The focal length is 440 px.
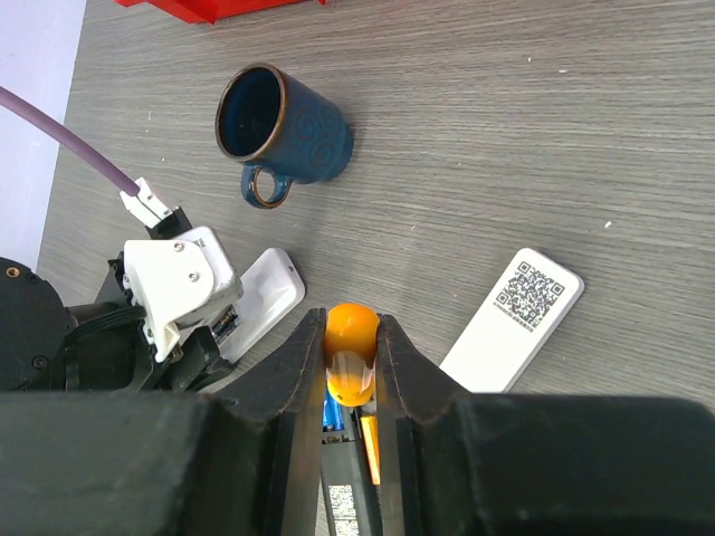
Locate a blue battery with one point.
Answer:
(335, 411)

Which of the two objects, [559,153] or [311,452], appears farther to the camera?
[559,153]

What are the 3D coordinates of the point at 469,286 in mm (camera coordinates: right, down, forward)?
(67, 11, 263)

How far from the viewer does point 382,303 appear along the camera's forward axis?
0.297 meters

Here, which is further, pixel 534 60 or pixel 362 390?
pixel 534 60

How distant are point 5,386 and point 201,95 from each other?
35.5 centimetres

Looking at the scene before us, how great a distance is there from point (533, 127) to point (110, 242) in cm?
48.8

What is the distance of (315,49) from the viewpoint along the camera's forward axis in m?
0.352

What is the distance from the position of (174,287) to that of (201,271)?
0.050 feet

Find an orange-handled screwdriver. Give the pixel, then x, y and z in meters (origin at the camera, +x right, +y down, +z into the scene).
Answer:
(351, 363), at (-0.002, 0.028, 0.128)

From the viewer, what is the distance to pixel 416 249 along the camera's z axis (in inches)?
11.28

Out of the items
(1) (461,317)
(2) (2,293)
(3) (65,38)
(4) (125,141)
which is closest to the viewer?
(2) (2,293)

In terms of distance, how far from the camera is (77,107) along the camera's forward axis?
2.000 ft

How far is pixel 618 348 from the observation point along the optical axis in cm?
21.6

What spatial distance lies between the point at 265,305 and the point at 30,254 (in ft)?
1.862

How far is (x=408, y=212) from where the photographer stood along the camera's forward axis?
29.2 cm

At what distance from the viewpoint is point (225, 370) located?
35.1cm

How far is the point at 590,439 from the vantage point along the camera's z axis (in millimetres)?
32

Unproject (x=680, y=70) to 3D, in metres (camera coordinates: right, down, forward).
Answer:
(0.156, -0.096, 0.210)

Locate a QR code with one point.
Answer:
(531,294)
